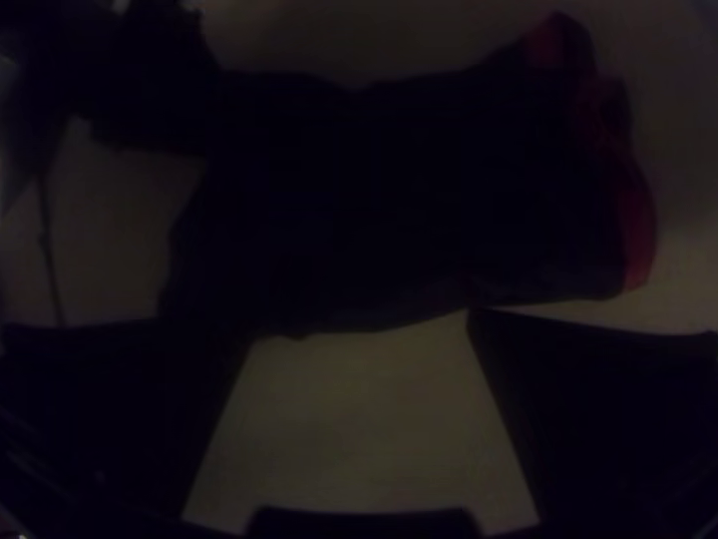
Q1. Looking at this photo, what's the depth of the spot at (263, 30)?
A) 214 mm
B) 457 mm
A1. A

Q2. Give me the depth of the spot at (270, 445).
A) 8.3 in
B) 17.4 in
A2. A

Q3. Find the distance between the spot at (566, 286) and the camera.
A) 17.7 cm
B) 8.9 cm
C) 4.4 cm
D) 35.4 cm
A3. A

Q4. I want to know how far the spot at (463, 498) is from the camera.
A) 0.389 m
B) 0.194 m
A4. B

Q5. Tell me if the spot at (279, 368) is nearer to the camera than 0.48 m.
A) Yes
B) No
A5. A

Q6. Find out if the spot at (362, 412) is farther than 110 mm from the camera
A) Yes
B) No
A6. A

